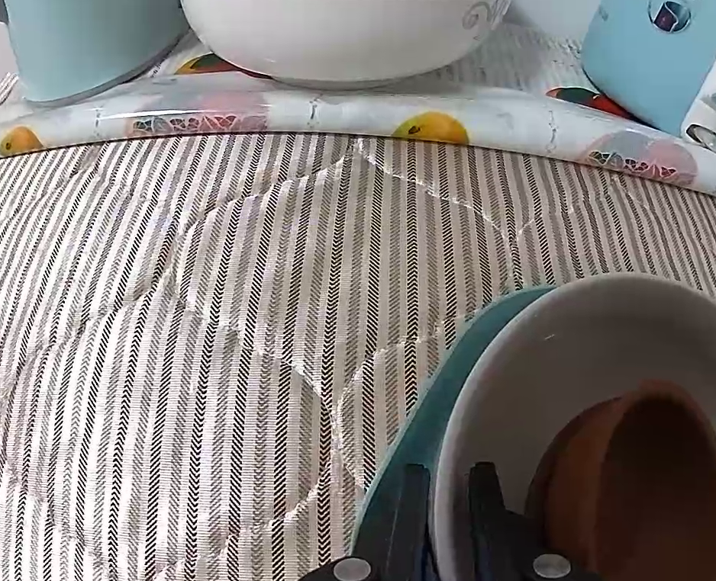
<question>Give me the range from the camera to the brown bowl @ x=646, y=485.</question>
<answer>Around 10.3 cm</answer>
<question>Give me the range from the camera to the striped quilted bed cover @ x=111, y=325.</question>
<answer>Around 18.0 cm</answer>
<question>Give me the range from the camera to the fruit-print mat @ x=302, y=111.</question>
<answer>Around 22.6 cm</answer>
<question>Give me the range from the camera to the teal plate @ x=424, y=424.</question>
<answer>Around 12.0 cm</answer>
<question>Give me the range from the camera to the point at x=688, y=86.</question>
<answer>Around 22.6 cm</answer>
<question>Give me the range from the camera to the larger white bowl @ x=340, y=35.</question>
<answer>Around 19.0 cm</answer>
